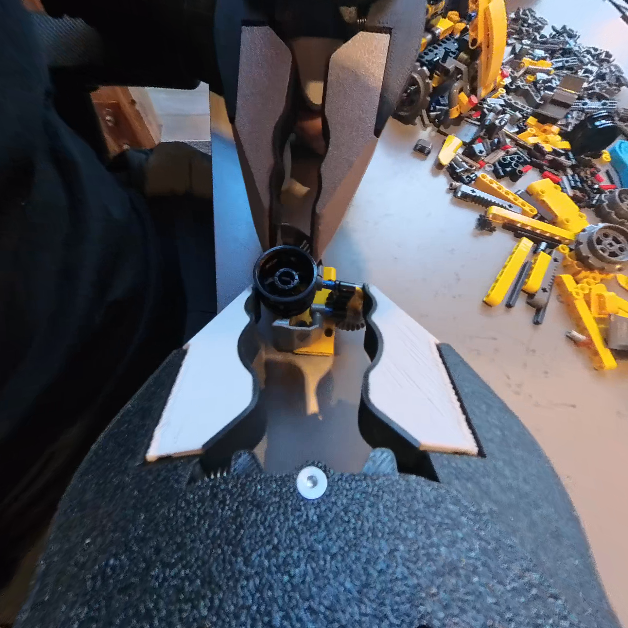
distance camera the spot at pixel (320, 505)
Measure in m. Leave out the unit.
0.048
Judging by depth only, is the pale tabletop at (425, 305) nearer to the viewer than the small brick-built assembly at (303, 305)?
Nope
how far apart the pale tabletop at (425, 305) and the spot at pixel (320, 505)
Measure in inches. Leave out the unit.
6.4
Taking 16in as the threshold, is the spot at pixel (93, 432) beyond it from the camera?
Nope
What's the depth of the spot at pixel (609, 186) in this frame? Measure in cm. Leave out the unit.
24.4
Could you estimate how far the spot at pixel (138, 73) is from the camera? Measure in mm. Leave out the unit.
269
